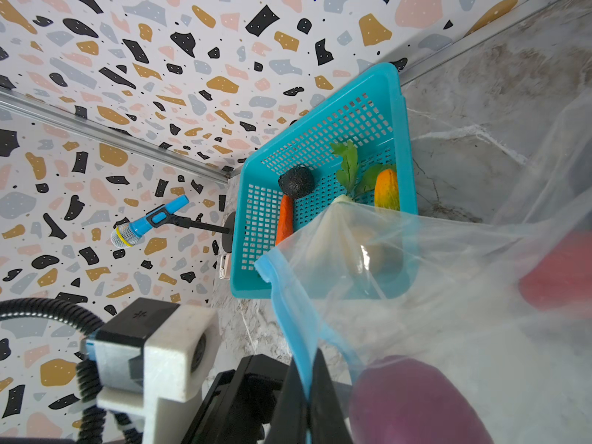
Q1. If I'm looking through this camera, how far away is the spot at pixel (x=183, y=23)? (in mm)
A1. It's about 389 millimetres away.

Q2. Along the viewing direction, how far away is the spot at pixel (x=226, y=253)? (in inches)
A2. Close to 29.0 inches.

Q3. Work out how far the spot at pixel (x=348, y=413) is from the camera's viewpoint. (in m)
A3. Depth: 0.120 metres.

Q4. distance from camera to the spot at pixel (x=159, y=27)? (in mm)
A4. It's 398 millimetres away.

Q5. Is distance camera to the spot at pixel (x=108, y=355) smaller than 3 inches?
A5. No

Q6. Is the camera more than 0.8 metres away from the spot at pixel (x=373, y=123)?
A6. No

